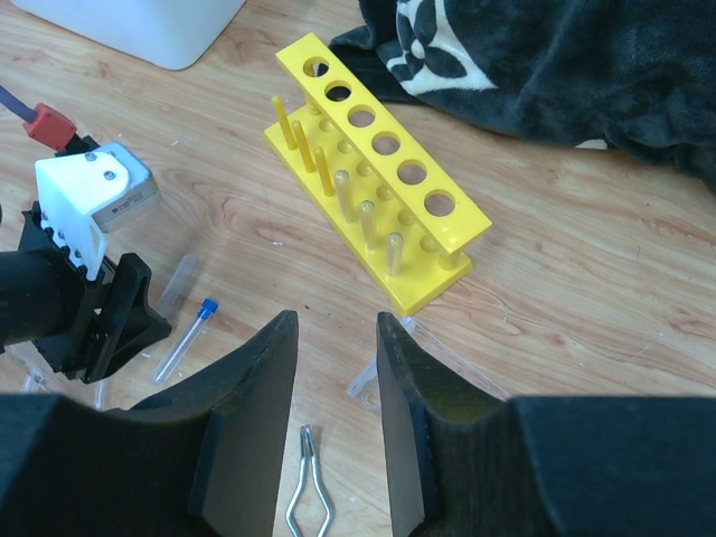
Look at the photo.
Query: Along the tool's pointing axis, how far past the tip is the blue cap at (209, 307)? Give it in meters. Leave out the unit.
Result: 0.141
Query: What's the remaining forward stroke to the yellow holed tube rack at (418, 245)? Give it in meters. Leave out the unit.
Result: 0.179
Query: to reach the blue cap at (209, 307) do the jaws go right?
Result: no
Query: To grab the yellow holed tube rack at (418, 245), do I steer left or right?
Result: right
